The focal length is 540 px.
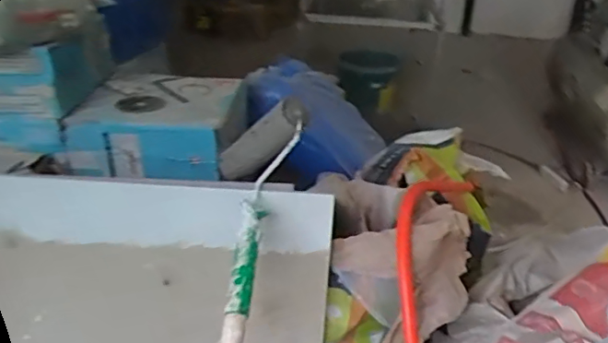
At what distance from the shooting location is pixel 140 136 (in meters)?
1.050

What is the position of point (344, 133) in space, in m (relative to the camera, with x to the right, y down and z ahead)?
(0.106, -0.101, 1.444)

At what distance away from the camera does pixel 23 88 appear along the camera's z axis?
102.7cm

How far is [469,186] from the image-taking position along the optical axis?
3.603 ft

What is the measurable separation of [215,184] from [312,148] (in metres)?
0.624

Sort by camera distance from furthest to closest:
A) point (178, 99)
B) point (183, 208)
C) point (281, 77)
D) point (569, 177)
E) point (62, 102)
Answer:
point (569, 177) → point (281, 77) → point (178, 99) → point (62, 102) → point (183, 208)

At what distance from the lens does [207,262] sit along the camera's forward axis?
0.821 metres

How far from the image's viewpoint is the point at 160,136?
105.1 cm

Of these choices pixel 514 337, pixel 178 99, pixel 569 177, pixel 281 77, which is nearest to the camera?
pixel 514 337

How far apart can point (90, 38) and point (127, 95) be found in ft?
0.486

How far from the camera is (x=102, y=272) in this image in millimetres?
825

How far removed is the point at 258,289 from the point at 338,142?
676 mm

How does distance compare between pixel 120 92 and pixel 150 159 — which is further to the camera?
pixel 120 92

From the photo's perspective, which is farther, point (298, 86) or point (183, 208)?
point (298, 86)

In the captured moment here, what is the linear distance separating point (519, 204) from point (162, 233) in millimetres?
1460

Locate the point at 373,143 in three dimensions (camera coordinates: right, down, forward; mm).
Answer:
(191, -77, 1494)

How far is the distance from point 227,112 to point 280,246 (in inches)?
17.10

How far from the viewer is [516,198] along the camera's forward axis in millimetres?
1910

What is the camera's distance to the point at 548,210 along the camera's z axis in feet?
6.215

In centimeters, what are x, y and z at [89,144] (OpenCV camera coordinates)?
(-42.1, -5.3, 107.1)

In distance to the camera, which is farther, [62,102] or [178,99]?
[178,99]

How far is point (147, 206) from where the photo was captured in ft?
2.555

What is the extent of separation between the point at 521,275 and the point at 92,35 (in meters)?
1.022
